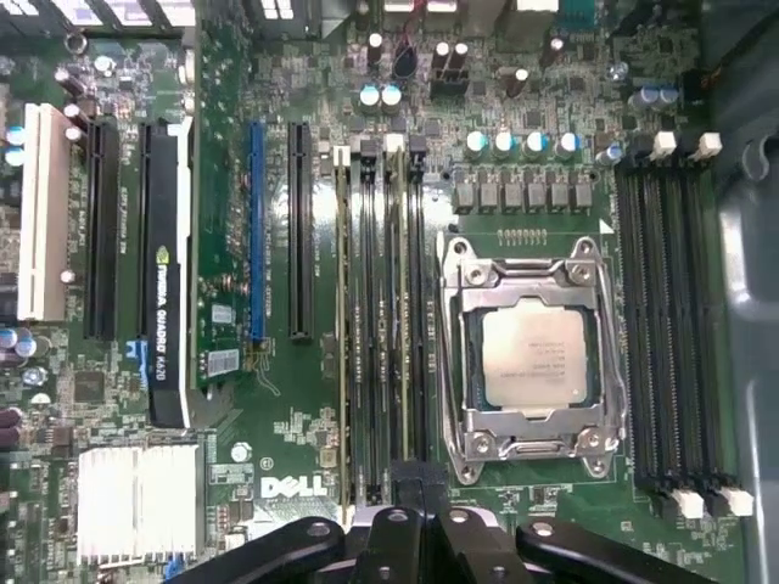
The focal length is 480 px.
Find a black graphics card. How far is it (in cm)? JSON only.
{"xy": [164, 269], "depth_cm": 13.2}
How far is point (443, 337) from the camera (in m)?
0.202
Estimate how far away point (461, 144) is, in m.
0.212
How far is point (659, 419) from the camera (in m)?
0.203
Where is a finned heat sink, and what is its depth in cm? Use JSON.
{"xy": [138, 499], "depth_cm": 18.2}
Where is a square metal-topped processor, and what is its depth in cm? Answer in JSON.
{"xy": [536, 353], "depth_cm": 19.9}
